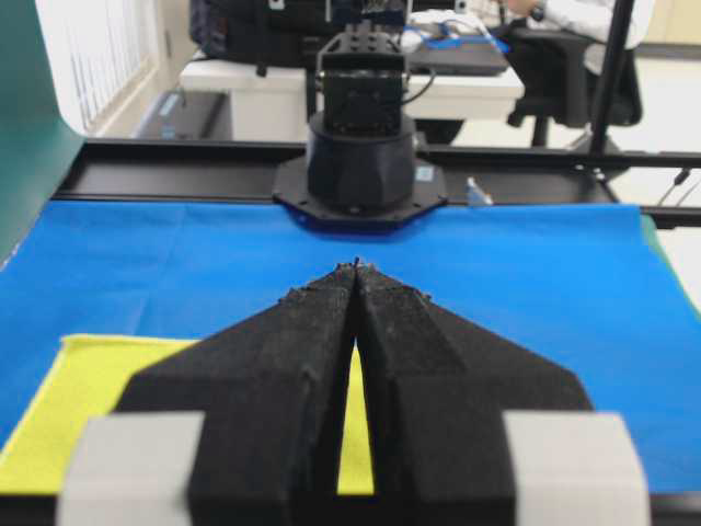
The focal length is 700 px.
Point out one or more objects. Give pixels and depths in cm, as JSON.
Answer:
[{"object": "yellow towel", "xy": [66, 411], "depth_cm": 52.3}]

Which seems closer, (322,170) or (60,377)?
(60,377)

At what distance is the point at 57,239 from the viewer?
780 millimetres

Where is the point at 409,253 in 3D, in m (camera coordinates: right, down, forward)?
(0.077, -0.005, 0.757)

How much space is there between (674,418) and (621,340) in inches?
3.96

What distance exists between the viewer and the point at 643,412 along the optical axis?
545 millimetres

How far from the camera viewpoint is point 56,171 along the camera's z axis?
92.7cm

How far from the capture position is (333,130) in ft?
2.678

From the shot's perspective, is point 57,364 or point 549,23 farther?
point 549,23

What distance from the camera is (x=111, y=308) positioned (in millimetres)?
663

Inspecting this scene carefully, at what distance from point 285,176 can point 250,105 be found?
0.811m

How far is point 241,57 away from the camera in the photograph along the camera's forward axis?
165.0 cm

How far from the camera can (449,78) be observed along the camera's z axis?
1620 mm

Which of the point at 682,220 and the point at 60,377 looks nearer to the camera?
the point at 60,377

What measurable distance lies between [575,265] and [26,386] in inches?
21.36

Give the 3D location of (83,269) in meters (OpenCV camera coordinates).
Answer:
(-0.265, 0.011, 0.727)

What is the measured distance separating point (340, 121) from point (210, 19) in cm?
95.0

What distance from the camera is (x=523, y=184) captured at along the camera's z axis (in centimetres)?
94.6
